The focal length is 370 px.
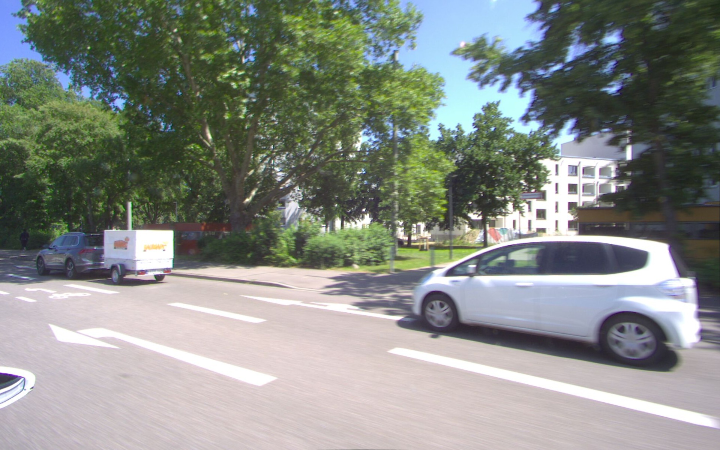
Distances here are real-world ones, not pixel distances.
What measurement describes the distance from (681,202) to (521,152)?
25226 millimetres

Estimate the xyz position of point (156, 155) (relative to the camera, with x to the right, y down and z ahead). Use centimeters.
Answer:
(-1166, -423, 2108)

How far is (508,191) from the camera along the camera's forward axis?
32.9m

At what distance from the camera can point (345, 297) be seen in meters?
9.24

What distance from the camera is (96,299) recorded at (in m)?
8.70

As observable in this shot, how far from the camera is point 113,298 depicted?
29.0 ft

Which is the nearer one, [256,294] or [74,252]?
[256,294]

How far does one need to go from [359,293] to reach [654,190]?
27.7ft

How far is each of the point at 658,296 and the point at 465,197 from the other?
97.3ft

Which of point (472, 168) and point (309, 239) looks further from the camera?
point (472, 168)

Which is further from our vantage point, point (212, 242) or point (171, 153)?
point (171, 153)

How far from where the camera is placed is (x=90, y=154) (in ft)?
91.9

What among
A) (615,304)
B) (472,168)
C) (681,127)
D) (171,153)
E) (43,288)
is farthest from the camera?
(472,168)

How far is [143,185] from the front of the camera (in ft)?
94.6

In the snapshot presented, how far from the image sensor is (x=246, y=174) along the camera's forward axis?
20.0 meters

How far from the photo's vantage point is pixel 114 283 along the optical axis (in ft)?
38.5

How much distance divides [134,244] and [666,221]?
17.0 meters

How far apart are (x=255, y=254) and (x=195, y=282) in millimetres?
4414

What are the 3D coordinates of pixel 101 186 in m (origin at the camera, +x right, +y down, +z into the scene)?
(-19.74, -3.28, 28.02)

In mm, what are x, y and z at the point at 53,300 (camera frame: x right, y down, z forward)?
(-7143, 1529, 8558)

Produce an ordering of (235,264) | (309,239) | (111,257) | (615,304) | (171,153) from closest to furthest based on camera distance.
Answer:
(615,304) → (111,257) → (309,239) → (235,264) → (171,153)

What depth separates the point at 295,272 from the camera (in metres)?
13.9

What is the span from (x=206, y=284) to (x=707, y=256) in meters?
15.7
